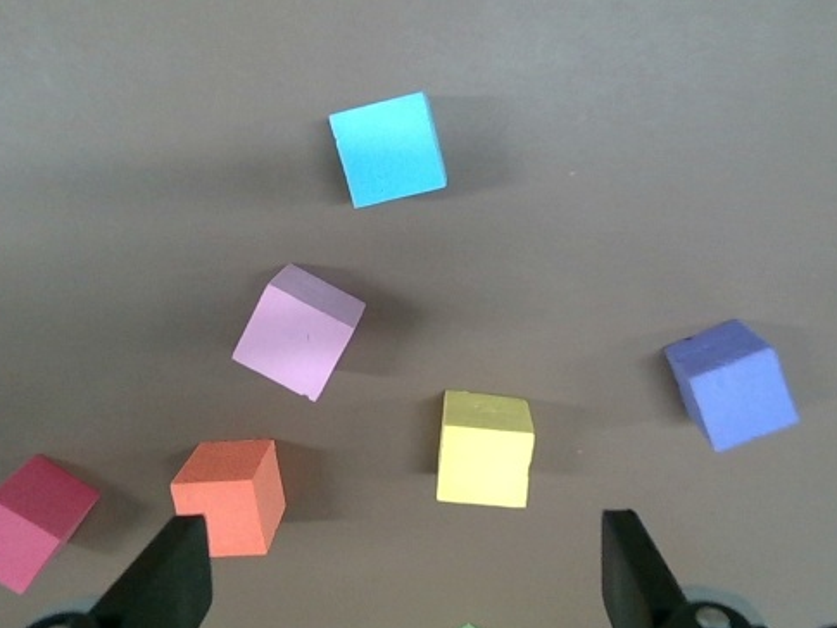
To check whether a tray fits between them, you run a ruler from the orange block at <230, 482> toward the yellow block at <487, 439>. Which way in the picture does it point, left or right?
A: left B: right
Answer: B
Seen from the reverse side of a transparent slide of this photo, which side of the pink cube at <302, 321> is the deep pink block at <23, 523> on: right or left?
A: right B: left
Answer: A
In top-left-origin pixel coordinates, would checking whether the y of the deep pink block at <23, 523> is below the y of the pink cube at <302, 321> numerically return true?
A: yes B: no
Answer: B
If I exchange the positions of the orange block at <230, 482> and the yellow block at <487, 439>, which way does the yellow block at <487, 439> travel in this photo, left or right?
A: right B: left
Answer: B
Sorting detections by x descending, would the deep pink block at <23, 523> come before or after an object sitting exactly at the image centre?
A: before B: after
Answer: B
